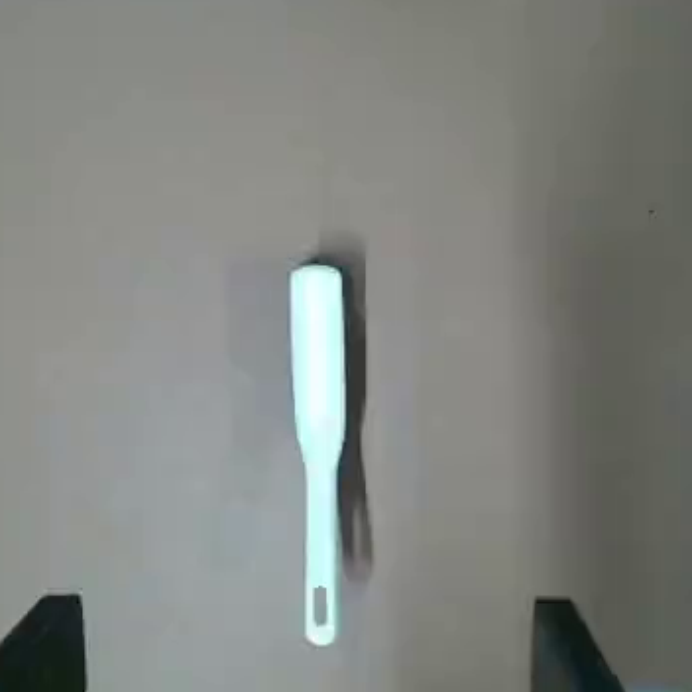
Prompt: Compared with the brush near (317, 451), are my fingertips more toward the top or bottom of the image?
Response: Bottom.

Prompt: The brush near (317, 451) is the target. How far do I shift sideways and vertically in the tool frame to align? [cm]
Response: Left 2.5 cm / down 6.6 cm.

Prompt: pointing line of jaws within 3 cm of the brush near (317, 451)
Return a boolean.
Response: false

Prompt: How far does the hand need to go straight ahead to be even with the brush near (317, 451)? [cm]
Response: Roughly 40.4 cm.

